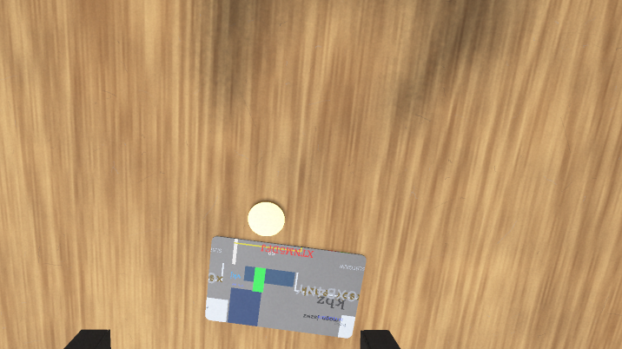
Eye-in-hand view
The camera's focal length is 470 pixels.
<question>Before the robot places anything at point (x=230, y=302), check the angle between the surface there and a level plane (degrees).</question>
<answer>0</answer>
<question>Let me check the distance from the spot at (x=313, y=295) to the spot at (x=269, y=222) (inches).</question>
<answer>2.0</answer>
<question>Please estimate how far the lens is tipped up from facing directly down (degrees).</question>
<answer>18</answer>
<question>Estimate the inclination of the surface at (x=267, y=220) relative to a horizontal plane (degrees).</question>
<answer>0</answer>
